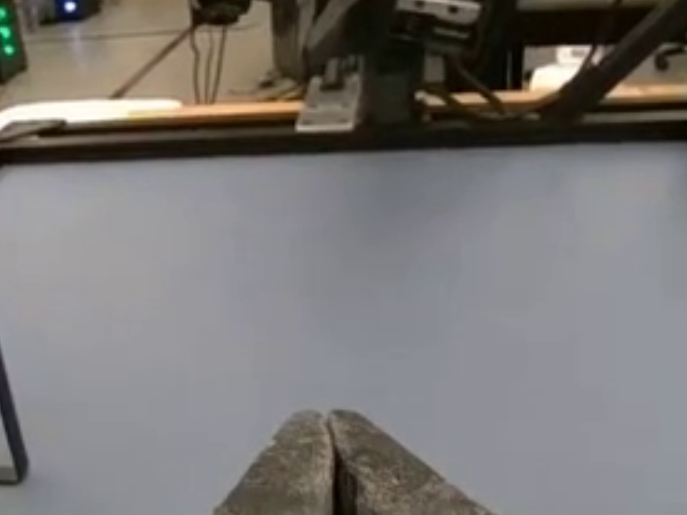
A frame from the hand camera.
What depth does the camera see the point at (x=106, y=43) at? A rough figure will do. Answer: 5.18 metres
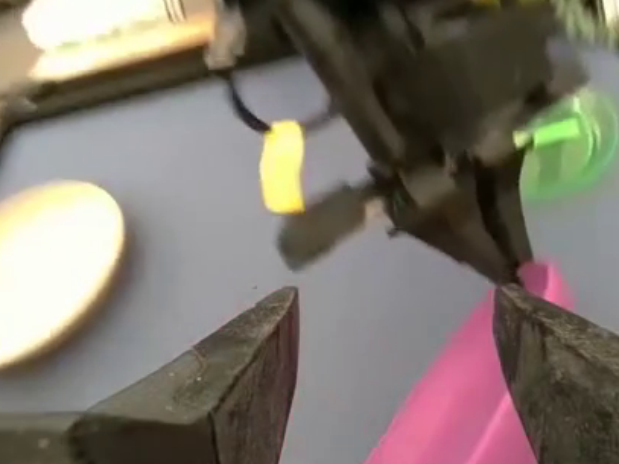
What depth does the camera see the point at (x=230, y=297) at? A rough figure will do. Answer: 0.41 metres
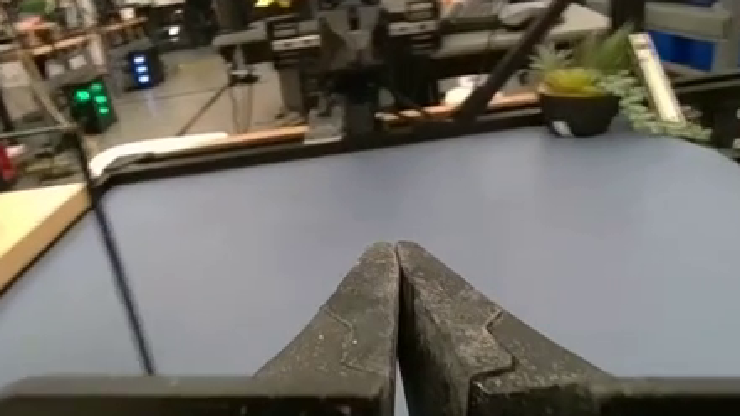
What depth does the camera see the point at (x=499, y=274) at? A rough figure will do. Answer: 0.43 metres
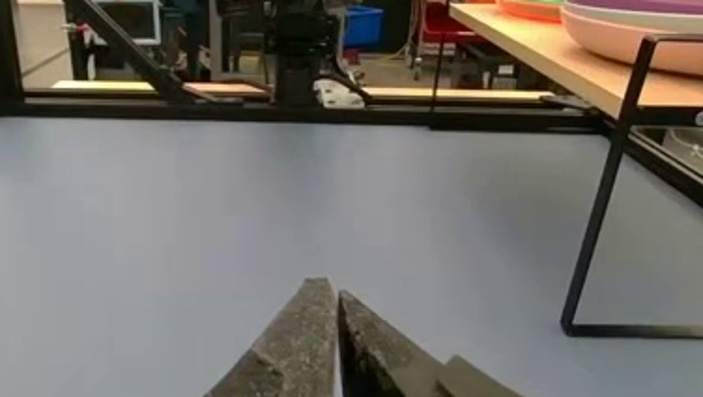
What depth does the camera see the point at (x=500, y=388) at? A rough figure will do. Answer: 0.07 metres
